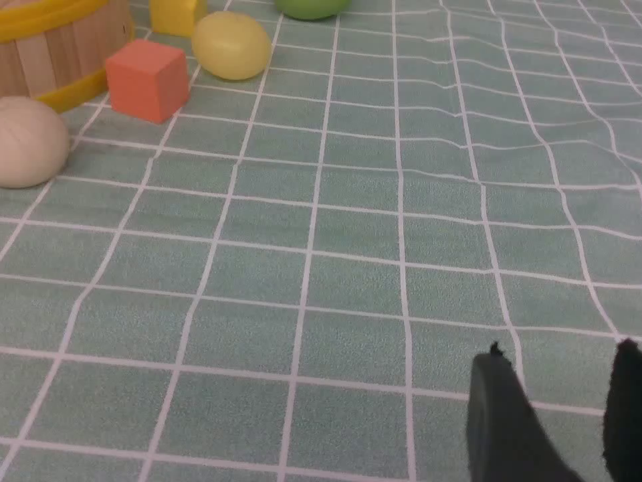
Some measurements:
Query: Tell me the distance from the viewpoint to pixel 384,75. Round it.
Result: 43 cm
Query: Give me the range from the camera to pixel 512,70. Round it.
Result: 45 cm
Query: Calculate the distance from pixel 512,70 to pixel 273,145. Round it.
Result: 20 cm
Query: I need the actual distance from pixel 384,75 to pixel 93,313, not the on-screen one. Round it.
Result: 27 cm
